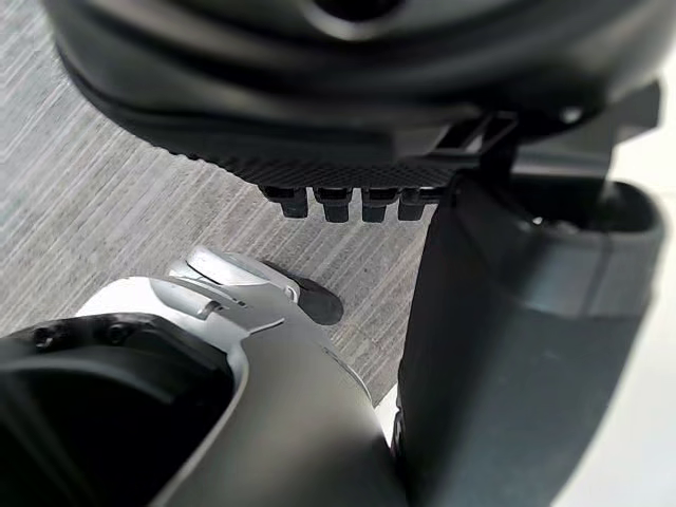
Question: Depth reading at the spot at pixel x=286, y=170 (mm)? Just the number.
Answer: 76

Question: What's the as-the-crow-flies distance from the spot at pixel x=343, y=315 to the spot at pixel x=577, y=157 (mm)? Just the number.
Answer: 562

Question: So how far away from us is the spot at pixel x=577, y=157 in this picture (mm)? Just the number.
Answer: 49

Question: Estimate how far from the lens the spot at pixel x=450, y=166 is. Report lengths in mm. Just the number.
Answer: 66

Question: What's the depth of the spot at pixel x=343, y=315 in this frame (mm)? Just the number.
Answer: 598

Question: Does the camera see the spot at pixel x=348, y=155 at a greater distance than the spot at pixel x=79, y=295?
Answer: Nope.

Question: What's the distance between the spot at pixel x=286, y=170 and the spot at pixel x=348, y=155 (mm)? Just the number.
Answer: 22

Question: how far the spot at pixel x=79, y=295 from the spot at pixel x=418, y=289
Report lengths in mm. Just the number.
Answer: 672

